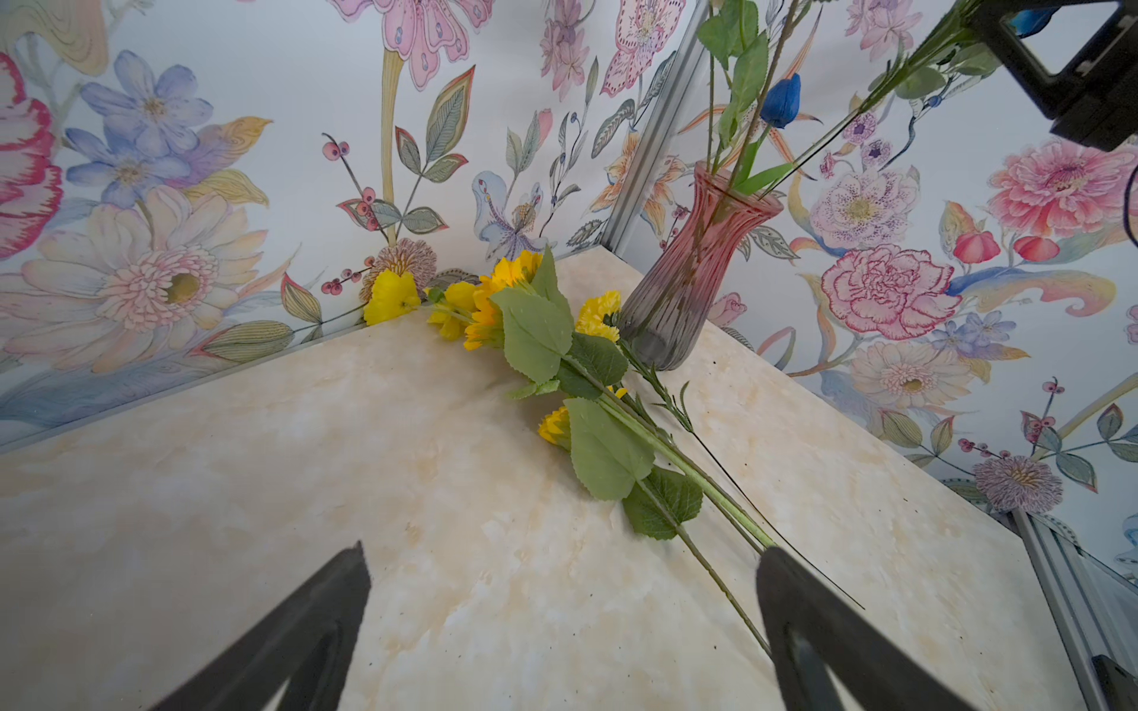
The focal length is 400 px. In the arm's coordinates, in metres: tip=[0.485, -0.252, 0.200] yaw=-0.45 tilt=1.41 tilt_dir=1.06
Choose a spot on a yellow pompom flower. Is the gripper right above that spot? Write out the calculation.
Yellow pompom flower: at (393, 302)
Going straight down, the gripper lands: below the picture
Error right in the picture ≈ -0.130 m
Error up in the picture ≈ 0.309 m
Picture right, in the arm's axes = (cos(yaw), sin(yaw)) = (cos(-0.45), sin(-0.45)) = (0.900, -0.435)
Picture up, in the arm's axes = (-sin(yaw), cos(yaw)) = (0.435, 0.900)
Move = error right * picture right + error up * picture up = -0.130 * (0.900, -0.435) + 0.309 * (0.435, 0.900) = (0.017, 0.335) m
Goal = tip + move = (0.485, -0.252) + (0.017, 0.335) = (0.502, 0.083) m
Distance to move = sqrt(0.017^2 + 0.335^2) = 0.335 m
Lined up (within 0.02 m)? 0.335 >= 0.02, so no
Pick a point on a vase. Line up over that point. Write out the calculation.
Vase: at (665, 309)
Going straight down, the gripper lands: below the picture
Error right in the picture ≈ 0.163 m
Error up in the picture ≈ 0.355 m
Picture right, in the arm's axes = (cos(yaw), sin(yaw)) = (cos(-0.45), sin(-0.45)) = (0.900, -0.435)
Picture up, in the arm's axes = (-sin(yaw), cos(yaw)) = (0.435, 0.900)
Move = error right * picture right + error up * picture up = 0.163 * (0.900, -0.435) + 0.355 * (0.435, 0.900) = (0.301, 0.249) m
Goal = tip + move = (0.485, -0.252) + (0.301, 0.249) = (0.786, -0.003) m
Distance to move = sqrt(0.301^2 + 0.249^2) = 0.391 m
Lined up already (within 0.02 m)? 0.391 >= 0.02, so no
